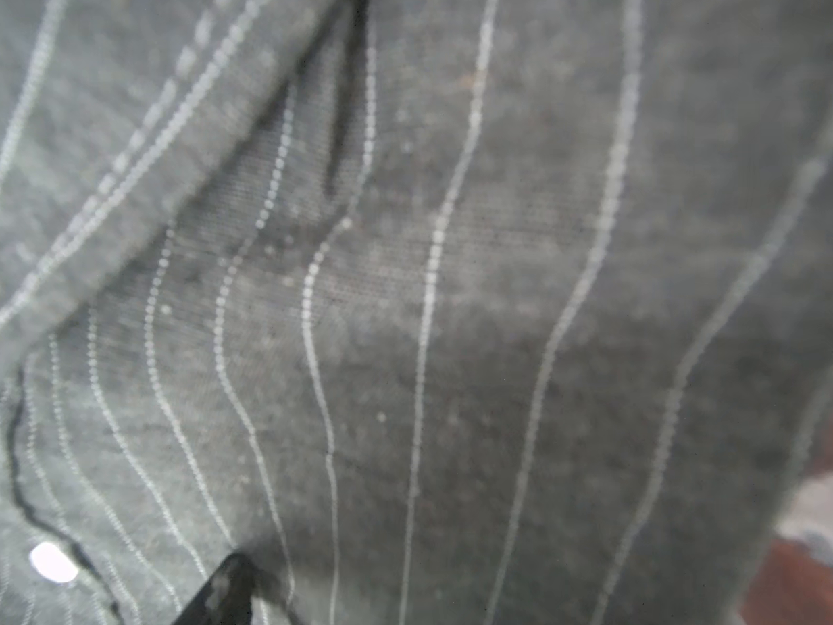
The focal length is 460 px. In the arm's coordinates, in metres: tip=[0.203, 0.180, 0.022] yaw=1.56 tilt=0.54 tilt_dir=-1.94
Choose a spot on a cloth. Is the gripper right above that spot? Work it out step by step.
Cloth: at (349, 242)
Spot straight below the gripper: (370, 575)
Gap right in the image ≈ 0.002 m
Gap up in the image ≈ 0.066 m
Image right, in the arm's axes = (cos(yaw), sin(yaw)) = (cos(1.56), sin(1.56)) = (0.011, 1.000)
Image up, in the arm's axes = (-sin(yaw), cos(yaw)) = (-1.000, 0.011)
Move = gap right × image right + gap up × image up = 0.002 × (0.011, 1.000) + 0.066 × (-1.000, 0.011) = (-0.066, 0.003) m
Target = tip + move = (0.203, 0.180) + (-0.066, 0.003) = (0.137, 0.183) m
Length of the move = √((-0.066)² + 0.003²) = 0.066 m
Lined up (within 0.02 m)? 0.066 ≥ 0.02, so no
